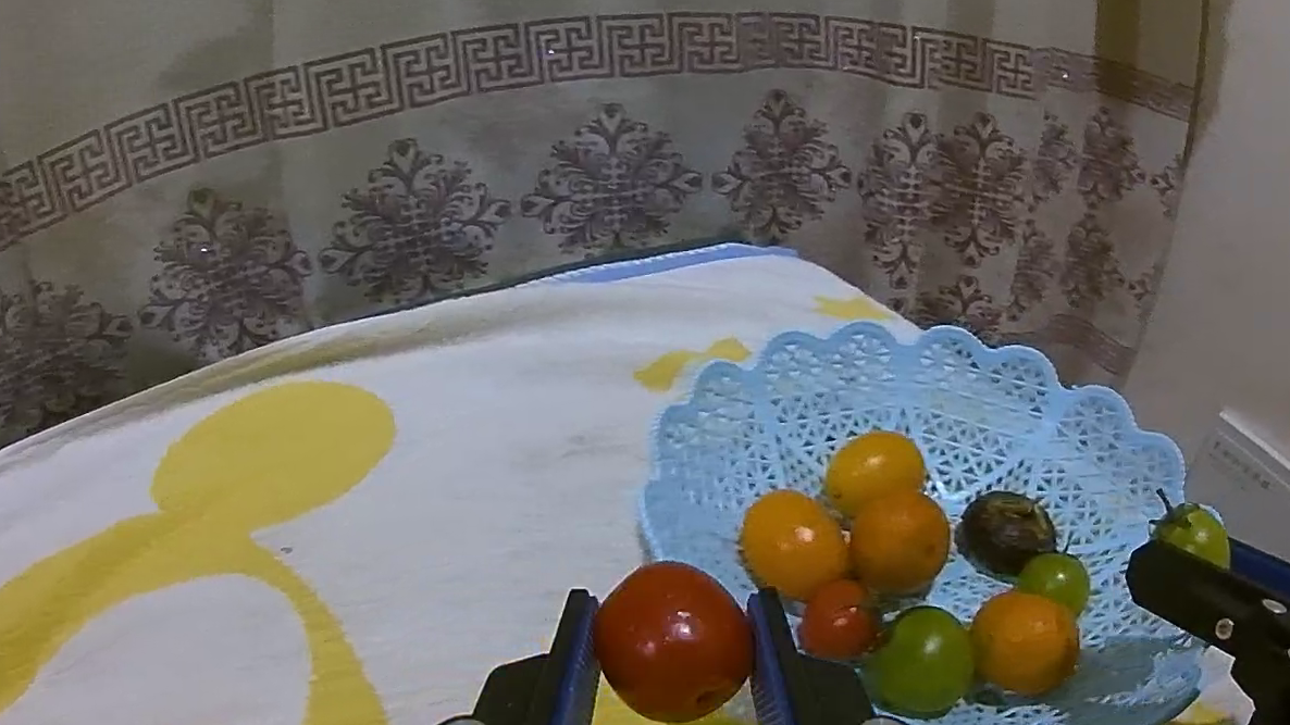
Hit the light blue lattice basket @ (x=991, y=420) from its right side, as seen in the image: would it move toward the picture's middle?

yes

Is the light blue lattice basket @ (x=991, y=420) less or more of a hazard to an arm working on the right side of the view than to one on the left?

more

